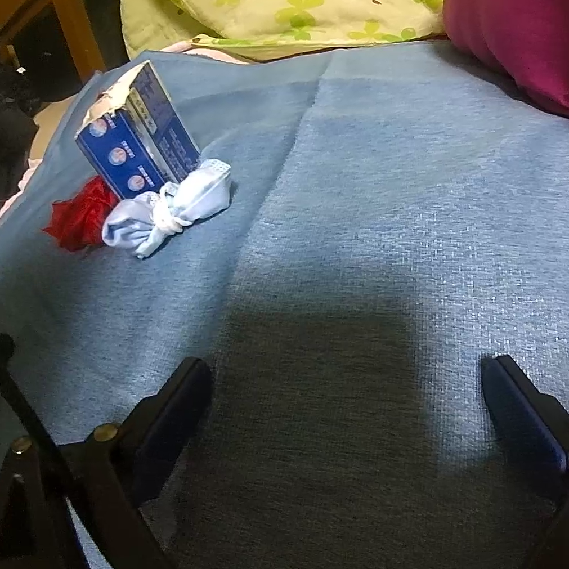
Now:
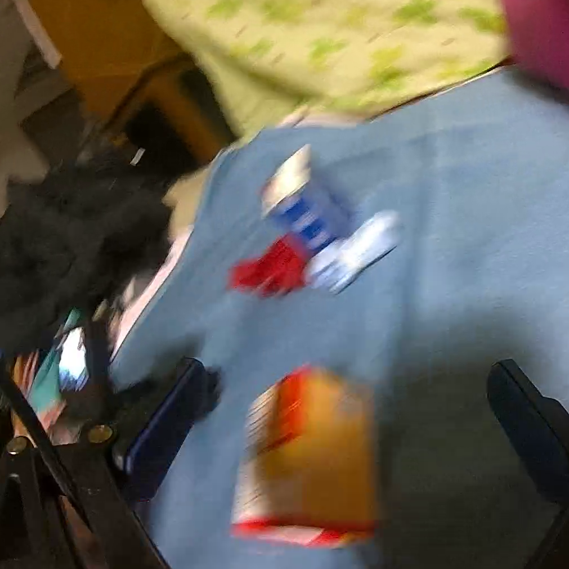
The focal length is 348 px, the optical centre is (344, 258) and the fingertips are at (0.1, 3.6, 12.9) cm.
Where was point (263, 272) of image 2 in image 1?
[71, 218]
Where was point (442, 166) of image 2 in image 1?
[323, 115]
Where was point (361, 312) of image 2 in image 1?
[168, 287]
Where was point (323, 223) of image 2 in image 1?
[145, 163]
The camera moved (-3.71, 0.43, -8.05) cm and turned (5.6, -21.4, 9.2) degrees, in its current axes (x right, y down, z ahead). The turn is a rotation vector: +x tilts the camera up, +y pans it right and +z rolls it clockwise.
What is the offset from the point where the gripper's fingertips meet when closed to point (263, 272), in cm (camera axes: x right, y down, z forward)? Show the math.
Match in image 1: (71, 218)
Lens distortion: too large to triangulate
Depth by eye: about 34.2 cm
Right of the camera: about -8.1 cm
Down from the camera: about 1.3 cm
Offset = (right, down, depth) - fingertips = (-8.1, 1.3, 34.2) - (0.1, 3.6, 12.9) = (-8.2, -2.3, 21.3) cm
If I closed now, would that point be between the fingertips? no
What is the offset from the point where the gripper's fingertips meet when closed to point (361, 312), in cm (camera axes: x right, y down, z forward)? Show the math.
Match in image 1: (168, 287)
Lens distortion: too large to triangulate
Depth by eye: about 25.2 cm
Right of the camera = (x - centre x) * depth / focal length = (361 - 344) * 25.2 / 348 = 1.2 cm
Down from the camera = (y - centre y) * depth / focal length = (312 - 258) * 25.2 / 348 = 3.9 cm
Offset = (right, down, depth) - fingertips = (1.2, 3.9, 25.2) - (0.1, 3.6, 12.9) = (1.1, 0.3, 12.3) cm
If I closed now, would that point be between the fingertips? no
